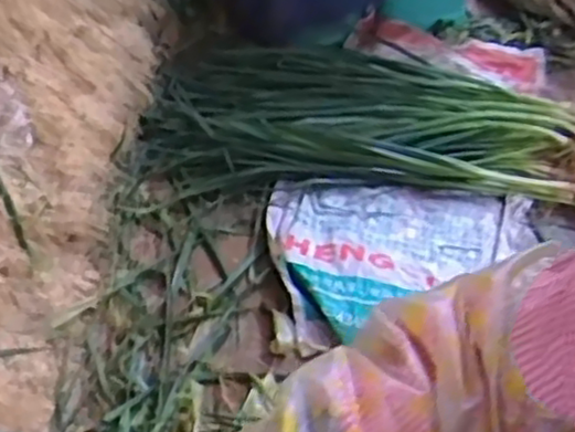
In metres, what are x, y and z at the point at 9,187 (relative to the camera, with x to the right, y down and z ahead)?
(-0.360, -0.037, 1.009)

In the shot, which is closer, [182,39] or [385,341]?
[385,341]

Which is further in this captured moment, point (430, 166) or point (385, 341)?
point (430, 166)

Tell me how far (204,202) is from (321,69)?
368 mm

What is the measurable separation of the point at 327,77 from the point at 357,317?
528mm

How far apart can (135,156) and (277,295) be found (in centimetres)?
36.8

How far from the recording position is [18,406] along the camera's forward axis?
36.94 inches

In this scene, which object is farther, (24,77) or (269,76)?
(269,76)

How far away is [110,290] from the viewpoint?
1154 millimetres

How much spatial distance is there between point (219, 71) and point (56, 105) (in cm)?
44.6

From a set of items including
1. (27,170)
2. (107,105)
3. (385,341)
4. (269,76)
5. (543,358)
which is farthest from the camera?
(269,76)

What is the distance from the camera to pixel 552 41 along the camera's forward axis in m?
1.728

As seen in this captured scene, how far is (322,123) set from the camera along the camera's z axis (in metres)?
1.364

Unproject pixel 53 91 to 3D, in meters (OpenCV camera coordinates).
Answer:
(-0.338, -0.180, 1.122)

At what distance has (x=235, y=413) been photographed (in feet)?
3.323

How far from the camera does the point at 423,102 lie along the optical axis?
1.400 m

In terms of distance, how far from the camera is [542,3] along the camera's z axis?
1.779 meters

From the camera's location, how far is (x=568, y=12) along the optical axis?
1.806 meters

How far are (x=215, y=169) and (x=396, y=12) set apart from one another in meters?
0.630

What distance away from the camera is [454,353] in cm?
44.4

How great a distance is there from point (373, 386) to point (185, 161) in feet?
3.009

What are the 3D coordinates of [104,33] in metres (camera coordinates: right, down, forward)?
(-0.306, -0.304, 1.295)

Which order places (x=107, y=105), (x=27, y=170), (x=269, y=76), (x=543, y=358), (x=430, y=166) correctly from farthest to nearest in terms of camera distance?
(x=269, y=76), (x=430, y=166), (x=107, y=105), (x=27, y=170), (x=543, y=358)
